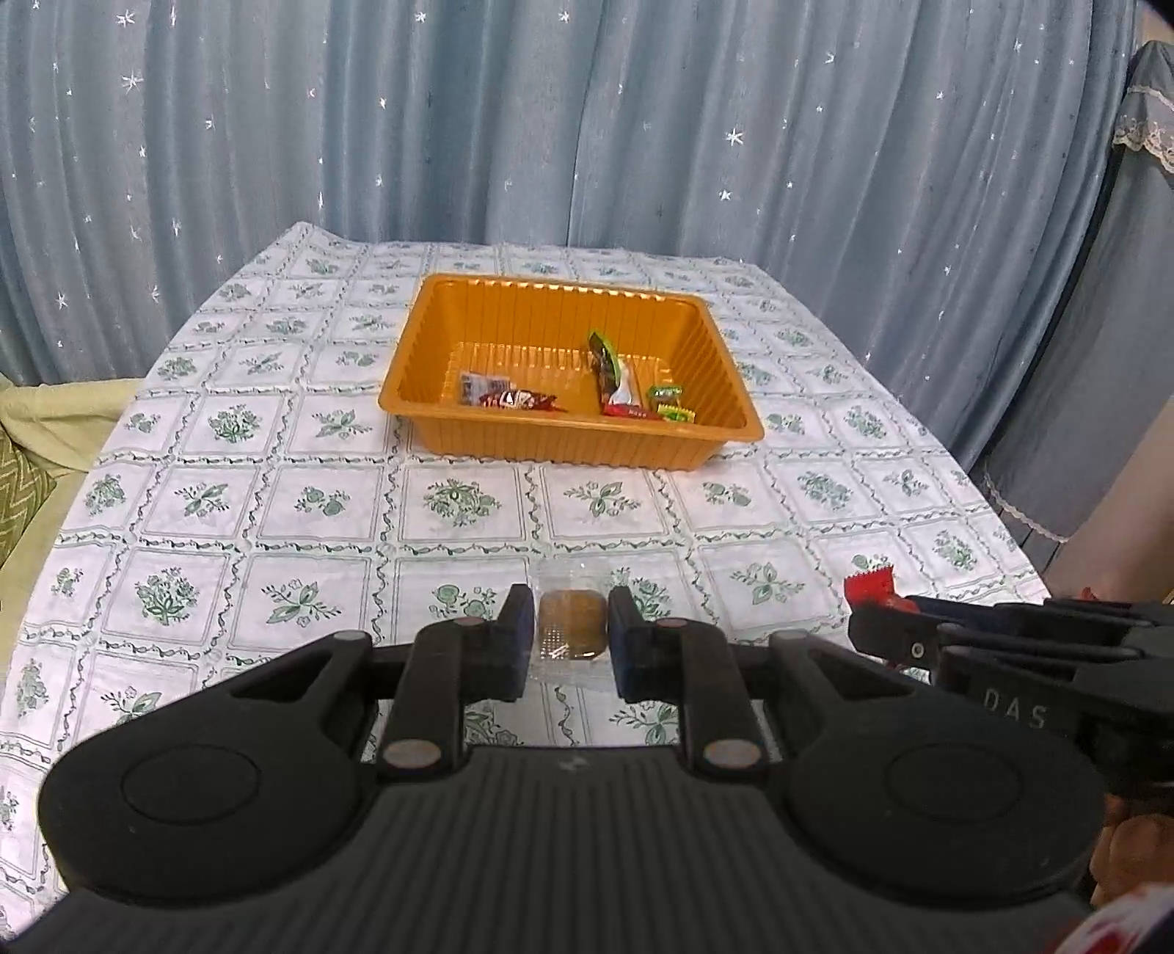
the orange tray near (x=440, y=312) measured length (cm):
27.6
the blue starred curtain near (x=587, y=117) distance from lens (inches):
27.3
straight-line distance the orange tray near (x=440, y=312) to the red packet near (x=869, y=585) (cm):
42.9
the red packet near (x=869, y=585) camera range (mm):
189
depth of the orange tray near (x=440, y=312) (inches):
19.3
